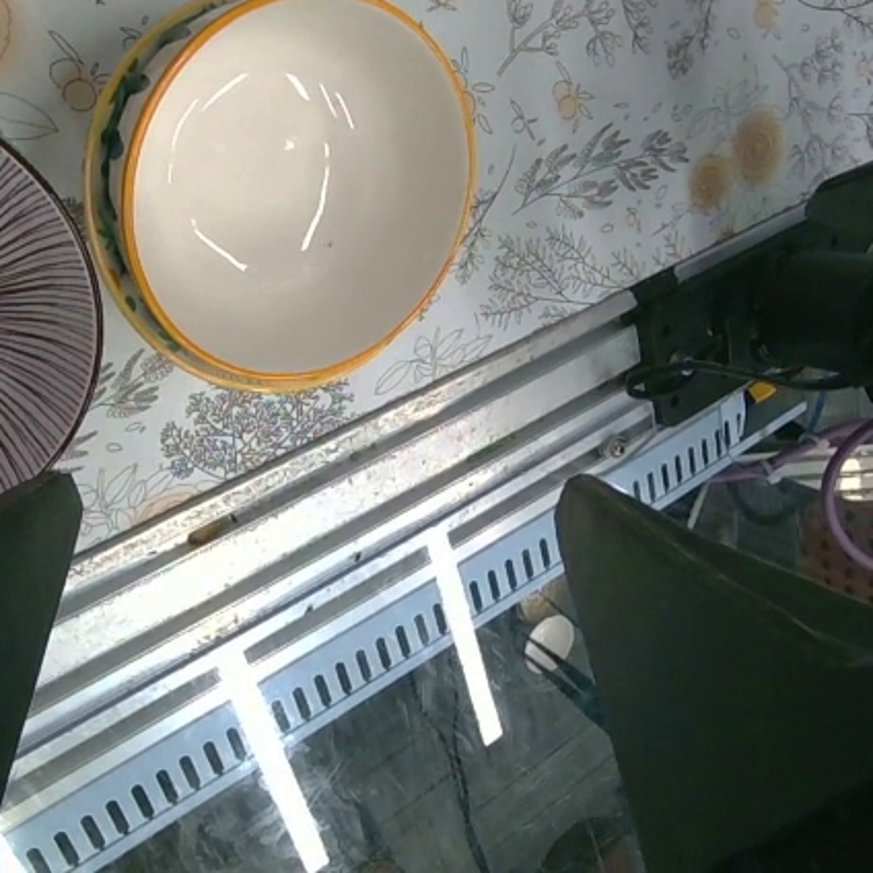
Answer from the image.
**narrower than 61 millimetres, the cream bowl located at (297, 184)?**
no

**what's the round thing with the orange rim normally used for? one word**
serving

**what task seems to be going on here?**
possibly a robot handling dishes

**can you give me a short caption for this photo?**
a robot gripper hovers near a cream bowl with an orange rim on a botanical-print tablecloth.

